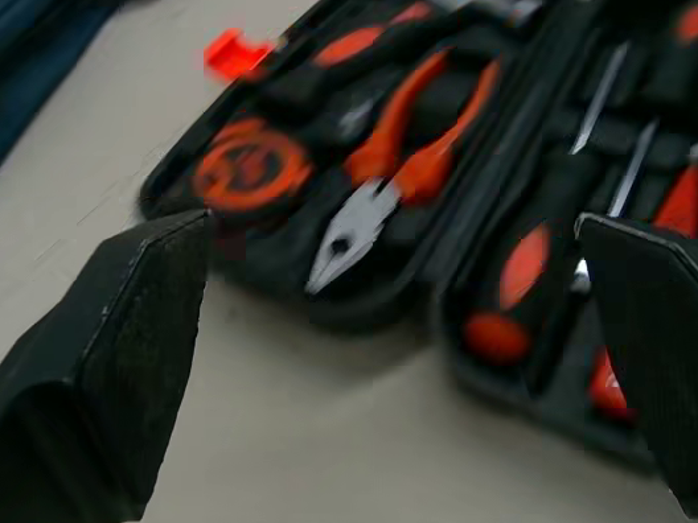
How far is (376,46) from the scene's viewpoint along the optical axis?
26.8 cm

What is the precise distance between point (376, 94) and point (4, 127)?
0.901 ft

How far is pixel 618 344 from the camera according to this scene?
0.273ft

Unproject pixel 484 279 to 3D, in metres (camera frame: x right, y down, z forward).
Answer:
(0.050, 0.006, 0.189)

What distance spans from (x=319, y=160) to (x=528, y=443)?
14.9cm

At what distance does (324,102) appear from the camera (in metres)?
0.262

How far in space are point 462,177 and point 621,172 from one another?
6.4 cm

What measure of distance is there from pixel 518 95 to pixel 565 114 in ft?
0.073

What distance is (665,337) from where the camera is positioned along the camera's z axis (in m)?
0.070

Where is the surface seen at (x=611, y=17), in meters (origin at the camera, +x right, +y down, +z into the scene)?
(0.133, -0.124, 0.255)

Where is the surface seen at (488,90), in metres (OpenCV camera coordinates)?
(0.065, -0.080, 0.238)

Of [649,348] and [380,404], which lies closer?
[649,348]

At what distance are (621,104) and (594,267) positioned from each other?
16.3 centimetres

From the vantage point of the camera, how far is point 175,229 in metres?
0.082

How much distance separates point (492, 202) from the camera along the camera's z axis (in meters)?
0.201

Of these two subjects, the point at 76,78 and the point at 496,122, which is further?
the point at 76,78

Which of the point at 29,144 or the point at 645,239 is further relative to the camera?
the point at 29,144

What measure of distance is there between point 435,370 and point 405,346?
1.6 centimetres

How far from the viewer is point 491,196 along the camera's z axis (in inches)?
8.00

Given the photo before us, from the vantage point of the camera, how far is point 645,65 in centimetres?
23.0

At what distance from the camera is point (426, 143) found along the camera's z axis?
0.786ft

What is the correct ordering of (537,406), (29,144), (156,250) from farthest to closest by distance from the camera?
(29,144)
(537,406)
(156,250)

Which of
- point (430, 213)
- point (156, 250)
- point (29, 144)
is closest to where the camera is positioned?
point (156, 250)
